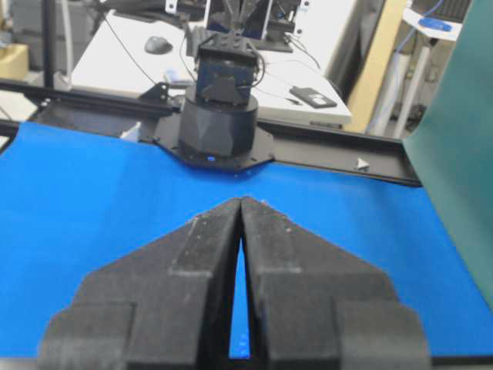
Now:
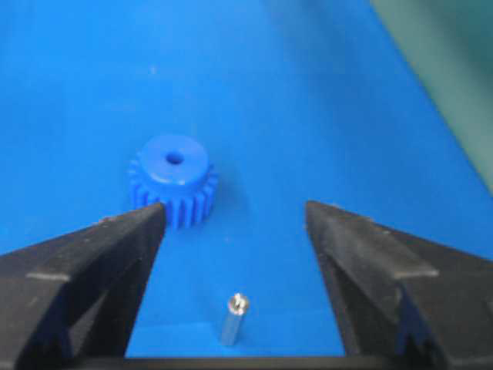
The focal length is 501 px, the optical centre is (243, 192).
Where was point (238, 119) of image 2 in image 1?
hidden
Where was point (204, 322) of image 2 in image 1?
out of view
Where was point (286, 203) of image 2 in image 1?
out of view
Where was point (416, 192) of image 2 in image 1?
out of view
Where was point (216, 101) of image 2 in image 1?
hidden
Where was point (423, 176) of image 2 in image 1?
out of view
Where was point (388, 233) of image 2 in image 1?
on the gripper
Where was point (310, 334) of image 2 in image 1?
out of view
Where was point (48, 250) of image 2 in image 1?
on the gripper
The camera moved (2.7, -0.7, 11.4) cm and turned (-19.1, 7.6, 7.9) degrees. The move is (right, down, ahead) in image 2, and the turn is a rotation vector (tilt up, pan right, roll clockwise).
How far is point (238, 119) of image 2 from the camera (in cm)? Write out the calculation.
In image 1: hidden, so can't triangulate
Depth by eye: about 45.4 cm
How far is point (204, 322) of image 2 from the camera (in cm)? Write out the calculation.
In image 1: out of view, so can't triangulate
Depth by eye: about 31.9 cm
